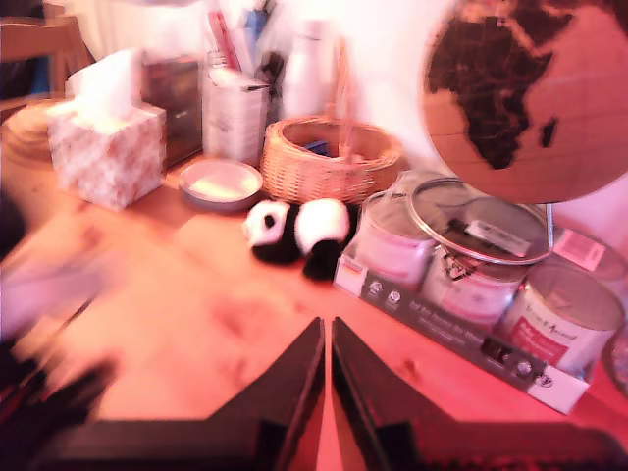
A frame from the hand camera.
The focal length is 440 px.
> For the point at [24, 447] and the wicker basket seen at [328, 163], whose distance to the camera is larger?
The wicker basket seen at [328, 163]
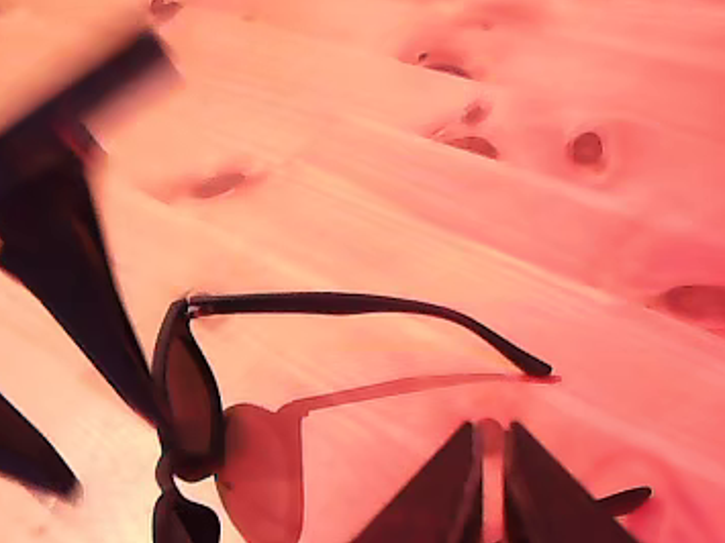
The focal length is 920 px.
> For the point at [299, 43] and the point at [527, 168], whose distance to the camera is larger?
The point at [299, 43]
